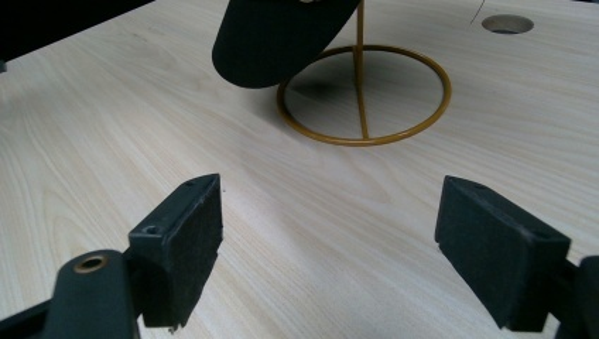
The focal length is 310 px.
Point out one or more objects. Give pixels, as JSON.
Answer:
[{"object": "gold wire stand", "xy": [363, 96]}]

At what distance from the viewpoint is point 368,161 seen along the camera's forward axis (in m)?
0.23

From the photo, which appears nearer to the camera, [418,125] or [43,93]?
[418,125]

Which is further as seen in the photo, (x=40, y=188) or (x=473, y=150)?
(x=40, y=188)

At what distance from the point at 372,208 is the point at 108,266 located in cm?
16.8

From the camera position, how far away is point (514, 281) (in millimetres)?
66

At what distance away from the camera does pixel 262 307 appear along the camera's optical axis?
170 millimetres

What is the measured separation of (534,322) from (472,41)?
1.094 feet

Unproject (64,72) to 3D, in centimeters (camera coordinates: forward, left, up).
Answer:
(41.6, 32.0, 13.2)

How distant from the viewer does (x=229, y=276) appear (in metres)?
0.18

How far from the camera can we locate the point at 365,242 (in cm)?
18.7

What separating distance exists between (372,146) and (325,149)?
36 millimetres

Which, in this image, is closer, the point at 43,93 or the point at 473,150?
the point at 473,150

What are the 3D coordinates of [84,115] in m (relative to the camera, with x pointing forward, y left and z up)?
(0.334, 0.235, 0.059)

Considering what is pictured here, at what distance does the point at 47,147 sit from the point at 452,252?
0.37 meters

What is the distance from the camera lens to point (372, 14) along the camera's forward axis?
40.0 cm

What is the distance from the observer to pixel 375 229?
0.19 m

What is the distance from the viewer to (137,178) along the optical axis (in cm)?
25.4
